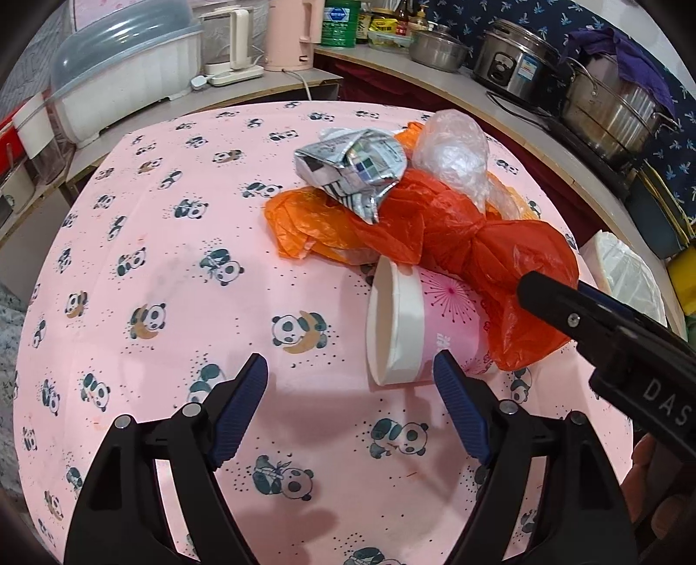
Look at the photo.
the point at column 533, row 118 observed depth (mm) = 495
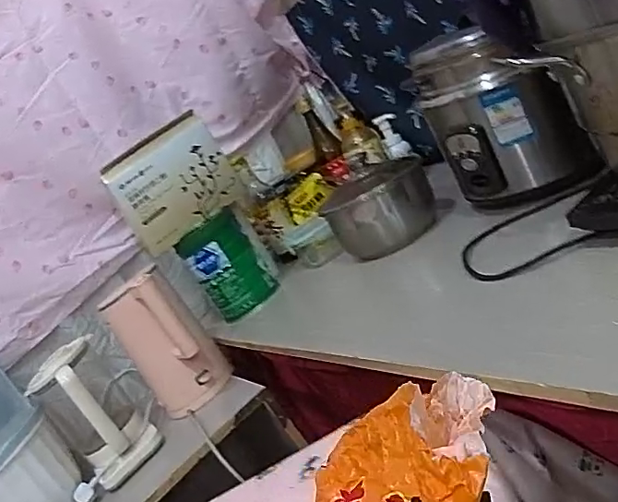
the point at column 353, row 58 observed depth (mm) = 1275
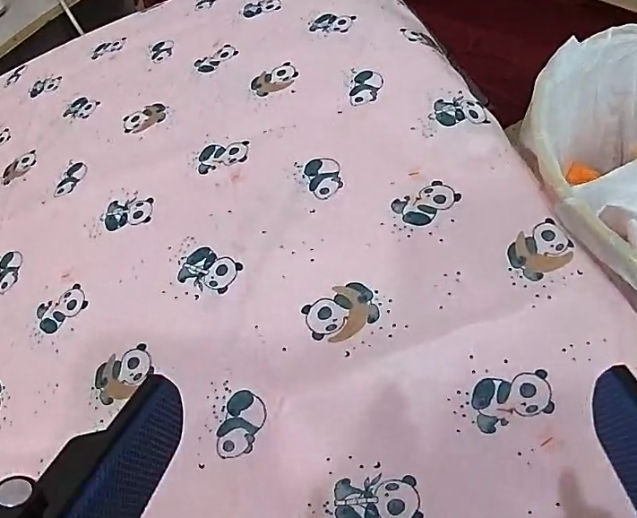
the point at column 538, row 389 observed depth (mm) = 218
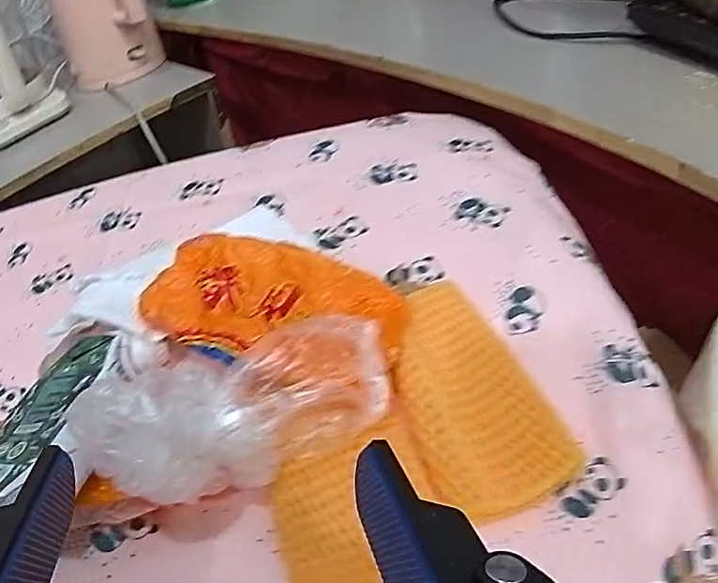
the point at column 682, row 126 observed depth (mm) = 411
